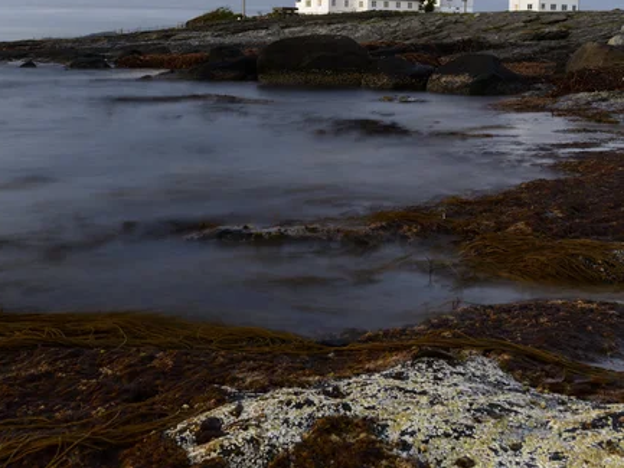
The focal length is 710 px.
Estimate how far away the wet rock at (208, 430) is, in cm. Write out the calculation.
Opposite edges: (194, 433), (223, 433)
Physical size ≈ 11.5 cm
Apparent size = 223 − 194 = 29 px
Depth = focal length × physical size ÷ apparent size = 710 × 11.5 ÷ 29 = 281.6 cm
